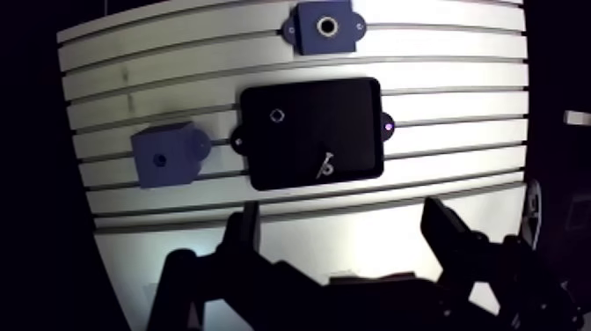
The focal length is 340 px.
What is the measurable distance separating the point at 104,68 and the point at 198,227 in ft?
0.97

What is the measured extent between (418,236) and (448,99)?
234 mm

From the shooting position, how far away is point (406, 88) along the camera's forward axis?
481mm

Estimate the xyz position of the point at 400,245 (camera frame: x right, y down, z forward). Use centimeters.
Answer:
(20.1, 13.0, 54.3)

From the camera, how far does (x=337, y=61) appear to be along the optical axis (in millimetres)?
470

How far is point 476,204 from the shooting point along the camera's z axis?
52.3cm

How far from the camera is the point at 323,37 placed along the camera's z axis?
432 millimetres

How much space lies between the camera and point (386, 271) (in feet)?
1.82

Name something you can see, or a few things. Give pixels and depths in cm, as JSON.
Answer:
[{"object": "housing", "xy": [306, 28], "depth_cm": 42.8}, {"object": "tray", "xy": [352, 96], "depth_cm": 47.1}, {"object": "bearing", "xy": [278, 115], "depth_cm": 47.4}, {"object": "nearby pin", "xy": [325, 165], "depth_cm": 49.5}, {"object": "tabletop", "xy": [456, 78], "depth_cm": 47.2}]

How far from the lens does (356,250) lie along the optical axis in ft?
1.78

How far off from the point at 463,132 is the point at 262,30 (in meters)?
0.36

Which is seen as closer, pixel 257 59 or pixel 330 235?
pixel 257 59

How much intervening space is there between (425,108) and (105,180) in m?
0.53

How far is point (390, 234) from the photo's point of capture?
1.758 feet

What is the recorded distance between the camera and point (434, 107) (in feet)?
1.59

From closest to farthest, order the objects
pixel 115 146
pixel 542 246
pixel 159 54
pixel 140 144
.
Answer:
pixel 140 144 < pixel 159 54 < pixel 115 146 < pixel 542 246

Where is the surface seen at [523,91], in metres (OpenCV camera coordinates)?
(0.433, -0.140, 0.481)

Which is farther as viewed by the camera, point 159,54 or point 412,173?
point 412,173
